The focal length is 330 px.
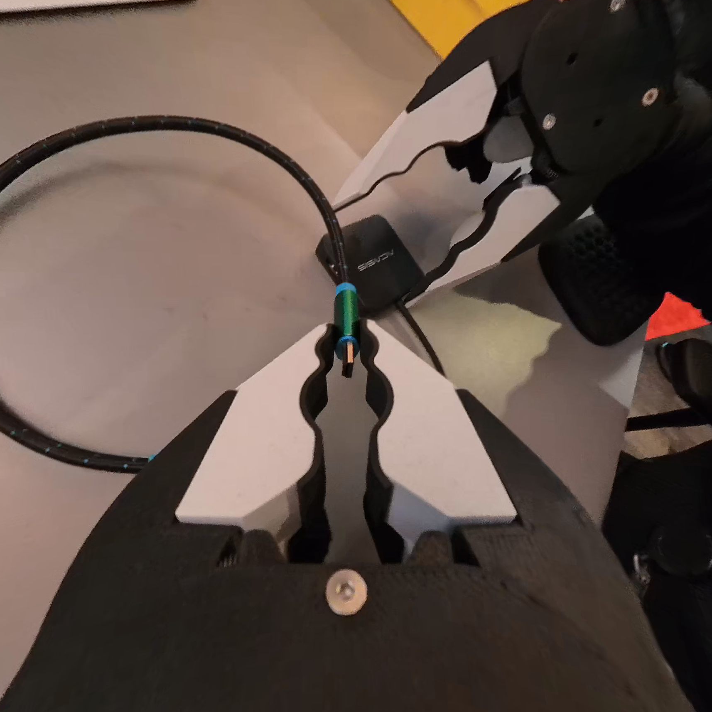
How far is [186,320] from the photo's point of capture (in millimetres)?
175

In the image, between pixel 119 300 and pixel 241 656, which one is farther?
pixel 119 300

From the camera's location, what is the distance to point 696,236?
27.6 centimetres

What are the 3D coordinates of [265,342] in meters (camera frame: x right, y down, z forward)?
(-0.052, -0.008, 0.190)

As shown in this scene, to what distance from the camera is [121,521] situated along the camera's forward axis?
61mm

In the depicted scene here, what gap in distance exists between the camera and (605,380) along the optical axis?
1.047 ft

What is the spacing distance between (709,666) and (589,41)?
0.304 meters

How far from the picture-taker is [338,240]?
164mm

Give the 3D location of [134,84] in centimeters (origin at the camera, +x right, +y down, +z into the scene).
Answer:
(-13.6, -16.6, 20.3)

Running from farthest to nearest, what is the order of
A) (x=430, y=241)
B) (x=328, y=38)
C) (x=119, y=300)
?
(x=328, y=38)
(x=430, y=241)
(x=119, y=300)

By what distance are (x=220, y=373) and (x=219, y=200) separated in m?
0.109

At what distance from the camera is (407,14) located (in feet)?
1.170

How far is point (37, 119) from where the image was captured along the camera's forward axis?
17.3 cm

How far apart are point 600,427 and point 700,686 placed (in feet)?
0.544

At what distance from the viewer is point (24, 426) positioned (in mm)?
131

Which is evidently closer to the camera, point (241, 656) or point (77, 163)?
point (241, 656)

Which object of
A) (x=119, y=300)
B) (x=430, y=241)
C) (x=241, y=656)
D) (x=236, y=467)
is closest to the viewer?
(x=241, y=656)

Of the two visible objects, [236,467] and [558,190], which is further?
[558,190]

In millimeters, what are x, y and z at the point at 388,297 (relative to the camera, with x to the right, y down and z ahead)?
(21, -39, 224)

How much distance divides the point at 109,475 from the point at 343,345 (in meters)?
0.116

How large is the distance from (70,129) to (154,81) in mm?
77

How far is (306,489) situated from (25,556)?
0.137 meters

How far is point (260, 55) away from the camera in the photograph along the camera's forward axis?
256 mm
